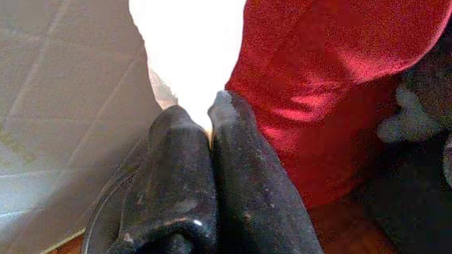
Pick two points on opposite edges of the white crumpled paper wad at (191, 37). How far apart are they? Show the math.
Physical size ≈ 3.3 cm
Endpoints: (138, 30), (241, 44)
Apparent size = √((241 - 138)² + (44 - 30)²) = 104 px
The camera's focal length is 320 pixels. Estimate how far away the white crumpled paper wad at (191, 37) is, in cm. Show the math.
Depth = focal length × physical size / apparent size = 320 × 3.3 / 104 = 10.2 cm
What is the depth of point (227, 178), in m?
0.06
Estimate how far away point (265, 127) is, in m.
0.35
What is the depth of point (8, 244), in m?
0.56
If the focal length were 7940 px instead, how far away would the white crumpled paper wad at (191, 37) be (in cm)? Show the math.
Depth = focal length × physical size / apparent size = 7940 × 3.3 / 104 = 251.9 cm
